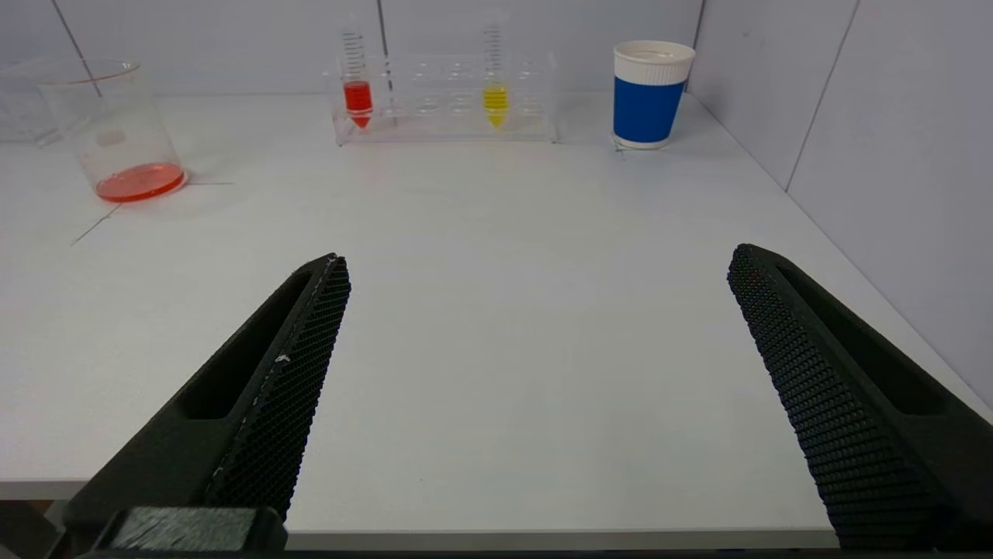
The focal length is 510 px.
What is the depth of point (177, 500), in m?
0.064
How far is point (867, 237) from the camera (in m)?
0.347
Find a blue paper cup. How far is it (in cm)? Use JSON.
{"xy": [653, 63], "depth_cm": 45.7}
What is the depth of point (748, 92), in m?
0.515
